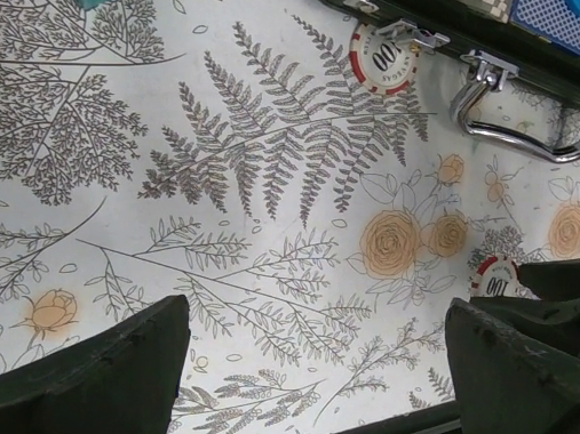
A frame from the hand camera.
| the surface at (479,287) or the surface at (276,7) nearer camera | The surface at (276,7) |
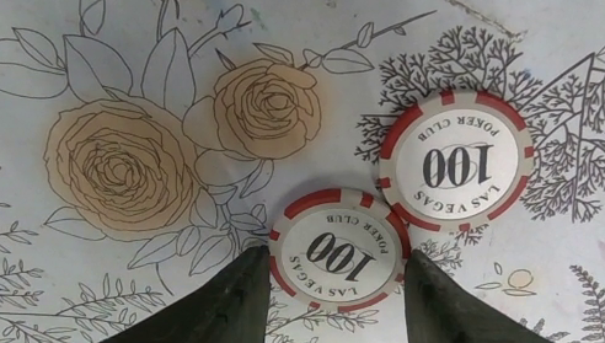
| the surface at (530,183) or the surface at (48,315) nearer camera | The surface at (530,183) |
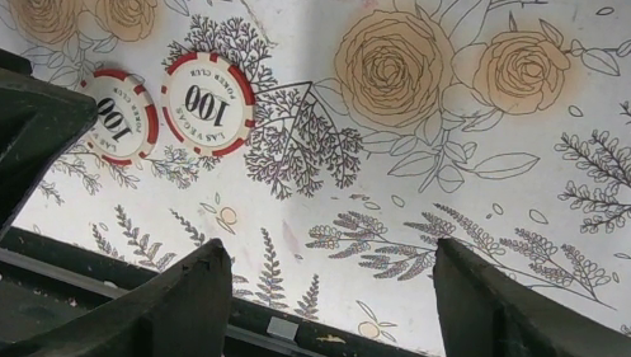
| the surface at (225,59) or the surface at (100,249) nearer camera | The surface at (225,59) |
